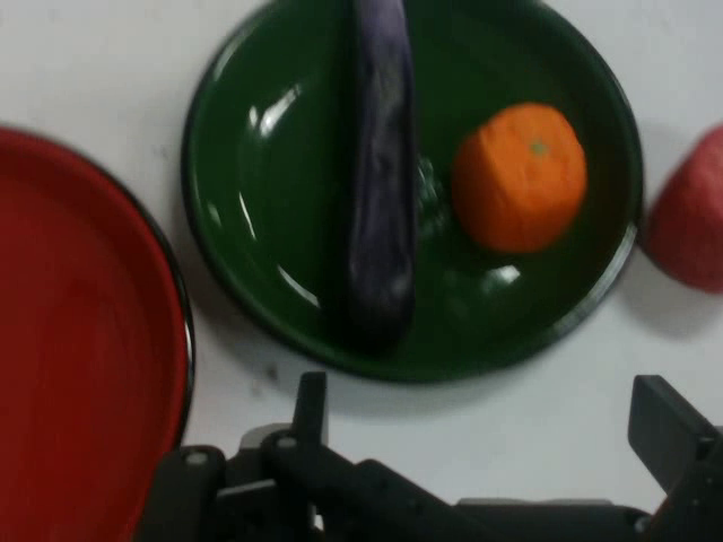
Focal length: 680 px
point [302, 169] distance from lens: 35.3 centimetres.
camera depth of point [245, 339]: 32.9 centimetres.
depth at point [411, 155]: 31.7 centimetres.
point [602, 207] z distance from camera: 33.6 centimetres.
